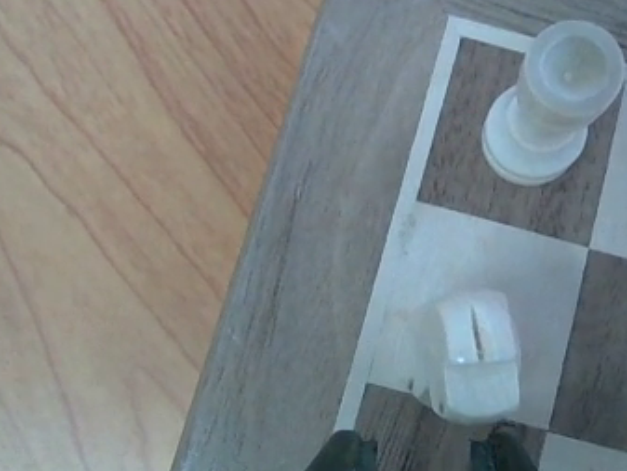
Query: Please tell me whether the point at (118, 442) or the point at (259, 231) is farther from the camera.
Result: the point at (118, 442)
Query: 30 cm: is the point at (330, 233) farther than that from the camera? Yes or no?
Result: no
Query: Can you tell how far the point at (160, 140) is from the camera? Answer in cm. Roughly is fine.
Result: 15 cm
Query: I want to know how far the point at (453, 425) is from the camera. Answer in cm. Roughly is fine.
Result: 11 cm
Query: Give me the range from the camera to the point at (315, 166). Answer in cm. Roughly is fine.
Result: 12 cm
